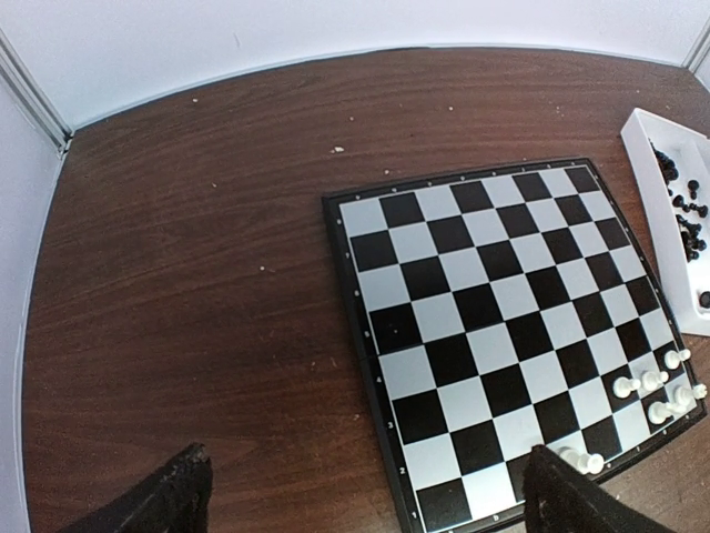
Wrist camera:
**Question:** How far off is the spot at pixel (556,123) from the spot at pixel (578,40), in centimeters? Number only.
**Answer:** 27.0

**Question:** How far off is the spot at pixel (657,321) from the spot at pixel (249,402), in centimeters? Number only.
**Answer:** 34.3

**Question:** How far off is the spot at pixel (653,498) from the spot at pixel (255,394), in centimeters? Number only.
**Answer:** 33.6

**Question:** What's the range from the camera to the spot at pixel (556,123), in centimeters? Number only.
**Answer:** 37.5

**Question:** Work out how far the spot at pixel (279,434) is from the camera's viewpoint. (Unit: centimeters) Number only.
**Answer:** 24.5

**Question:** From the camera's point of view, is the spot at pixel (255,394) more than 50 cm away? Write 1 for yes and 0 for no.
**Answer:** 0

**Question:** Depth check: which is nearer the camera, the spot at pixel (249,402) or the spot at pixel (578,40)?
**Answer:** spot at pixel (249,402)

**Question:** How far is the spot at pixel (653,498) from me, looking through this camera, in centimeters? Number only.
**Answer:** 20.8

